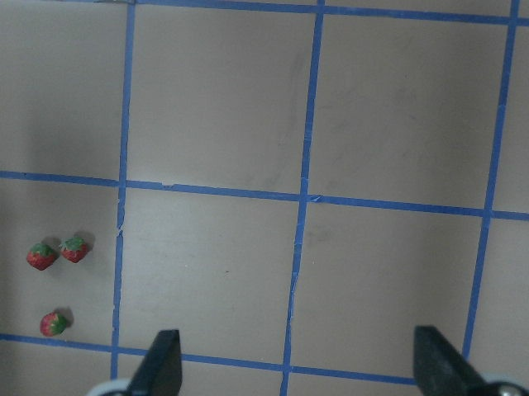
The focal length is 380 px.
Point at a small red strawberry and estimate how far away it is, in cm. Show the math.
Position in the image: (74, 249)
Opposite edges: (67, 240), (81, 258)
Apparent span = sqrt((81 - 67)^2 + (258 - 240)^2) = 23 px
Actual span: about 3.0 cm
Distance from the camera = focal length * actual span / apparent span = 380 * 3.0 / 23 = 49.6 cm
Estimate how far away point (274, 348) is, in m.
0.525
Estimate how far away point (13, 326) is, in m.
0.543
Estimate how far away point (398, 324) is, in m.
0.512
